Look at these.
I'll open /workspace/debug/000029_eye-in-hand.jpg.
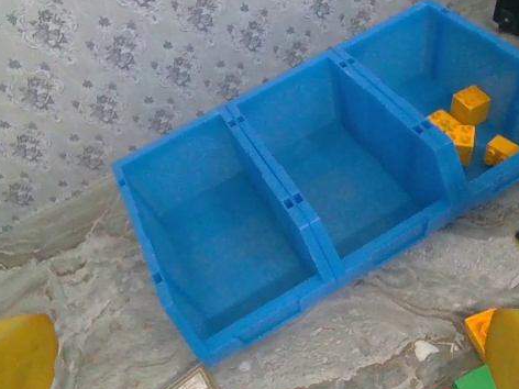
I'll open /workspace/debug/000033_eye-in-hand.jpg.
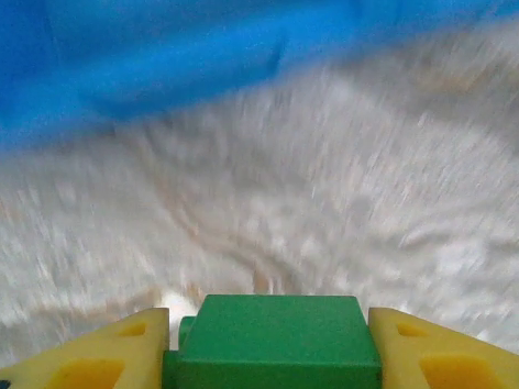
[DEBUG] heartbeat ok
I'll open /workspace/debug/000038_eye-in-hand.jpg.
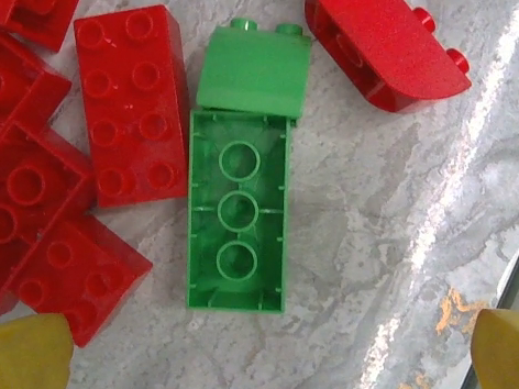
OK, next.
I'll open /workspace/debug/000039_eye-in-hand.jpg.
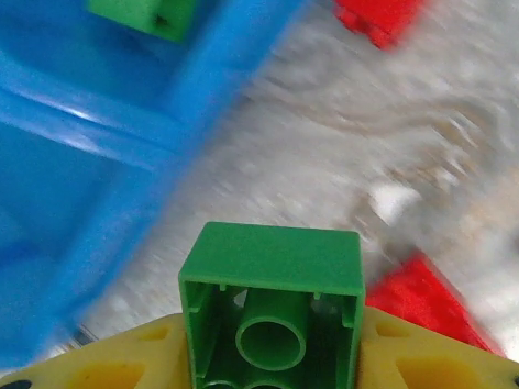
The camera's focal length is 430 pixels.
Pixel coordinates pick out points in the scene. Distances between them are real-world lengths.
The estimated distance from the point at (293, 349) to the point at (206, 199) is 17 centimetres.
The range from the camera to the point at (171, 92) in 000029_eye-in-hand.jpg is 62 centimetres.
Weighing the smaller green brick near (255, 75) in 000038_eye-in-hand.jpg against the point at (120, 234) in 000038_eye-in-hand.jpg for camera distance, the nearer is the smaller green brick near (255, 75) in 000038_eye-in-hand.jpg.
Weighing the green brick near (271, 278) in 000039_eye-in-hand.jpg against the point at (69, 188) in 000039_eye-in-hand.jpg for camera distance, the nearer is the green brick near (271, 278) in 000039_eye-in-hand.jpg.
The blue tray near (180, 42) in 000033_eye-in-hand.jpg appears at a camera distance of 15 centimetres.
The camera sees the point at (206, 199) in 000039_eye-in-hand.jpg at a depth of 24 centimetres.
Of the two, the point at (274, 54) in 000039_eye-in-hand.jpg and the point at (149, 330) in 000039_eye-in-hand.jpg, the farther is the point at (274, 54) in 000039_eye-in-hand.jpg.
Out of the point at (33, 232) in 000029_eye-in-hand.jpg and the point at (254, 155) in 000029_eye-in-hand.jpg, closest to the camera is the point at (254, 155) in 000029_eye-in-hand.jpg.
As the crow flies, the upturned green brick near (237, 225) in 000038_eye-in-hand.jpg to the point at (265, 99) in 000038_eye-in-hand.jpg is 4 centimetres.
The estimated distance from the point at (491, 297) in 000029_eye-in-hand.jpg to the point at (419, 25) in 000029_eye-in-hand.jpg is 35 centimetres.
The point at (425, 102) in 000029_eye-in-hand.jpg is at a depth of 59 centimetres.
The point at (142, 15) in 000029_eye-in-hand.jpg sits 52 centimetres from the camera.
